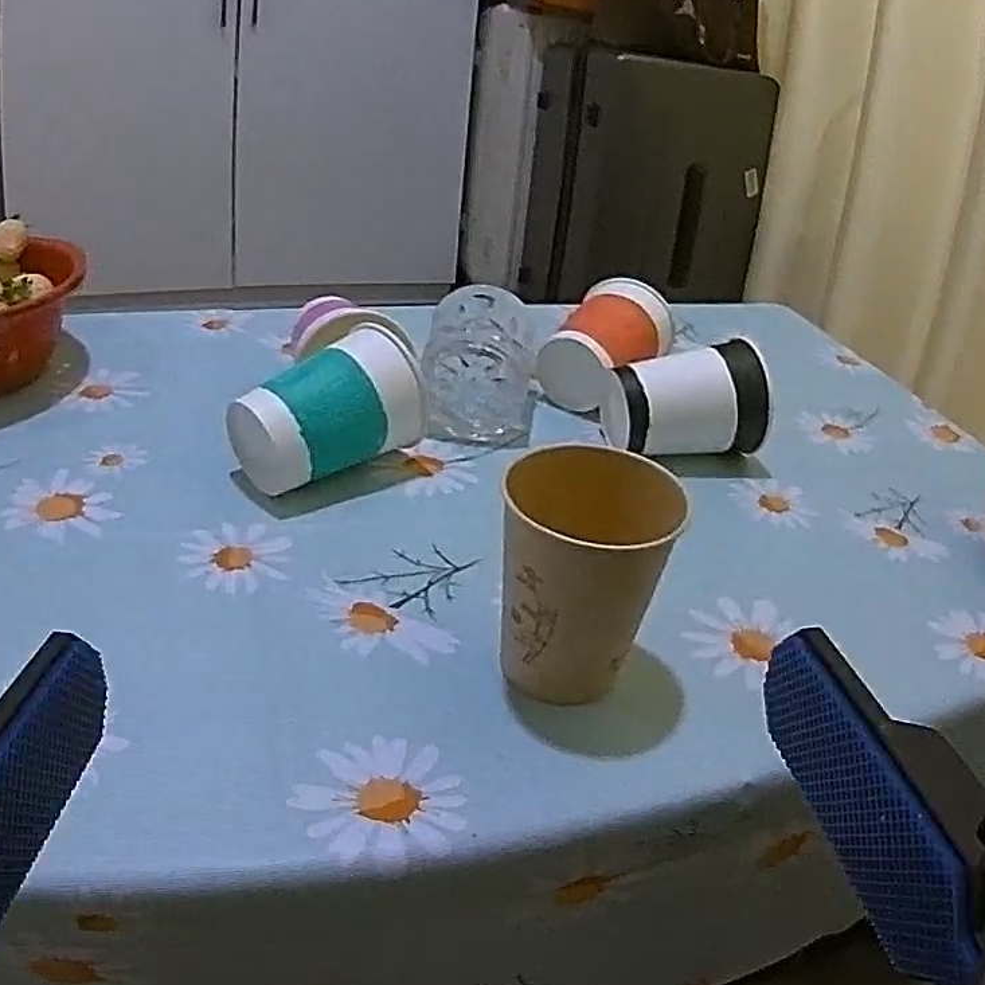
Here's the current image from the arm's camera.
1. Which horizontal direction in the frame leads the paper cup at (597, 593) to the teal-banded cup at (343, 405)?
Left.
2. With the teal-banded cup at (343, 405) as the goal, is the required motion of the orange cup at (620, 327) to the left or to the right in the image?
Left.
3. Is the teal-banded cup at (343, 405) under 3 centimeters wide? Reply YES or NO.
NO.
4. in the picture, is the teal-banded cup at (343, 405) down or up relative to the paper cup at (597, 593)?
Up.
